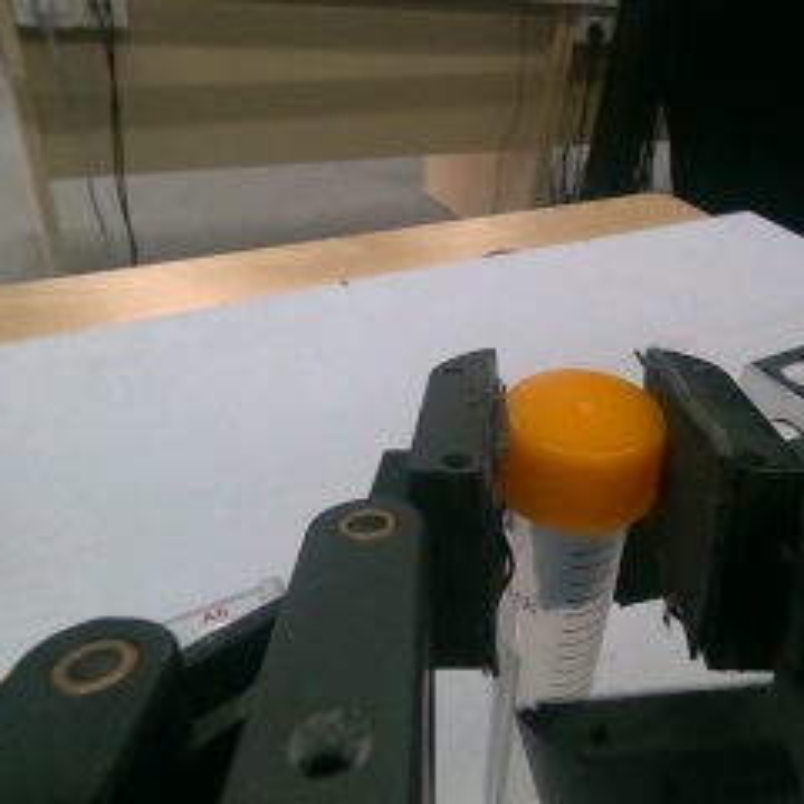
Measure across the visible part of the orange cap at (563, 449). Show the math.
Actual size ≈ 2.0 cm
Edges: (509, 444), (663, 459)
Size in the image = √((663 − 509)² + (459 − 444)²) = 155 px
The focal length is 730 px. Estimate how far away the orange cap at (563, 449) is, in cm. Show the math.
Distance from the camera = focal length × actual size / size in the image = 730 × 2.0 / 155 = 9.4 cm
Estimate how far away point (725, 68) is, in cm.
137.0
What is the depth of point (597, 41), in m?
1.778
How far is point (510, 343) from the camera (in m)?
0.418
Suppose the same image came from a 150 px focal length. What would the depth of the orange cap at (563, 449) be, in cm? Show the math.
Distance from the camera = focal length × actual size / size in the image = 150 × 2.0 / 155 = 1.9 cm
